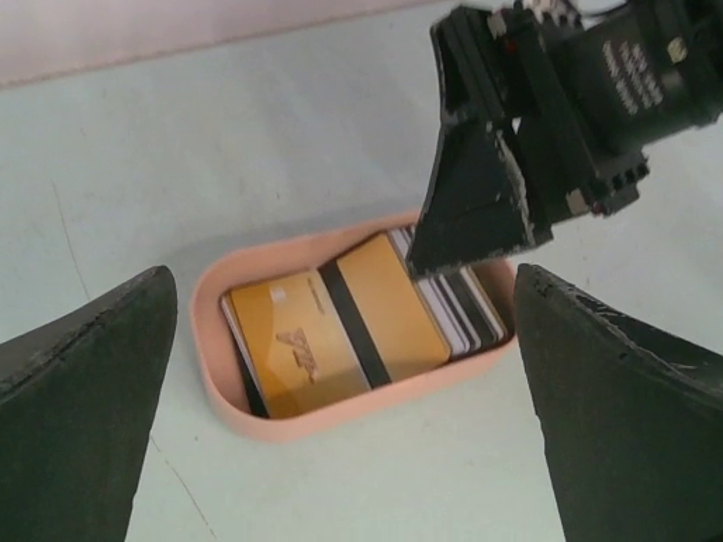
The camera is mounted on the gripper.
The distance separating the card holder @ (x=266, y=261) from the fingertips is 21.6 centimetres.
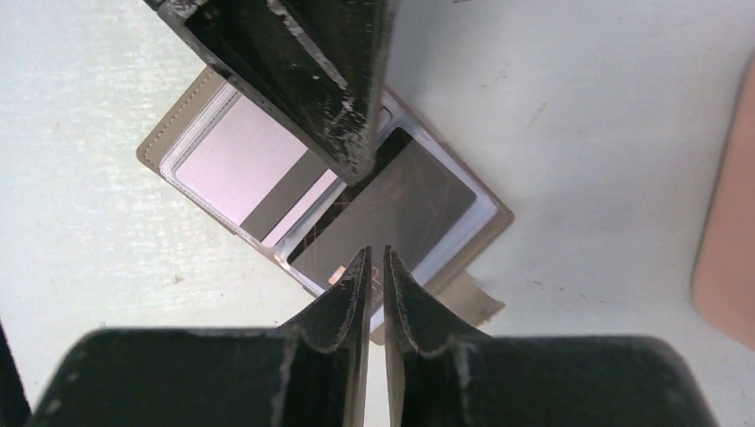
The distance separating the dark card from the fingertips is 4.3 centimetres.
